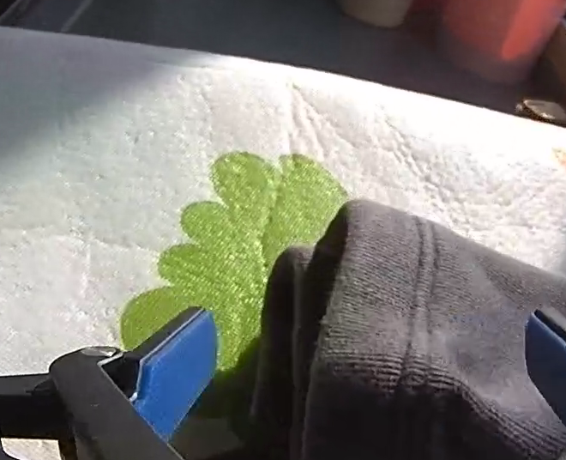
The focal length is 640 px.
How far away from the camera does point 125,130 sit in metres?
0.28

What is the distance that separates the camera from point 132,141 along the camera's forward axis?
27.6 cm

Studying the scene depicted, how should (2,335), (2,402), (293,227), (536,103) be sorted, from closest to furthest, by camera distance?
(2,402)
(2,335)
(293,227)
(536,103)

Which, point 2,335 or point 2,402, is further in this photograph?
point 2,335

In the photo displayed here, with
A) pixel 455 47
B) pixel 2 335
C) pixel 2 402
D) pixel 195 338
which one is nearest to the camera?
pixel 2 402

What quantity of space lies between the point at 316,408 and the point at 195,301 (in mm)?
91

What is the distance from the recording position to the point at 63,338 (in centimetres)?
20.0

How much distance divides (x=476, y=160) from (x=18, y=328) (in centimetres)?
25.7

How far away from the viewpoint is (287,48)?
61.97 inches

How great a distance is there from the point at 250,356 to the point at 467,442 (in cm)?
9.4

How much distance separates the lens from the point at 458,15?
5.587 feet

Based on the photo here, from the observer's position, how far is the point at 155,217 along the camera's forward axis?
0.824ft

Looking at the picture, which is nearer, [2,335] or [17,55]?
[2,335]

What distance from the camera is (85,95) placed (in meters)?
0.29

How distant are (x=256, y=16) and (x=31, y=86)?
147.9 centimetres

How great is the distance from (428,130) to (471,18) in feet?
4.90

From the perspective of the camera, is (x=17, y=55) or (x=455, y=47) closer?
(x=17, y=55)

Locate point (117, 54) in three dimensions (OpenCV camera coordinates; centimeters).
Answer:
(-8.7, -8.8, 31.5)

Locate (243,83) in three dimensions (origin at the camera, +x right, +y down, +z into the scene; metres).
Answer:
(-0.022, -0.077, 0.332)

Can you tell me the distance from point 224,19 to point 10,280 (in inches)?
59.38

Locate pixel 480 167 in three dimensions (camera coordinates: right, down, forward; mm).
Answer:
(109, -34, 342)

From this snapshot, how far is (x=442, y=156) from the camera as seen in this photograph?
0.34 m

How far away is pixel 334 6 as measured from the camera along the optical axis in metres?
1.83
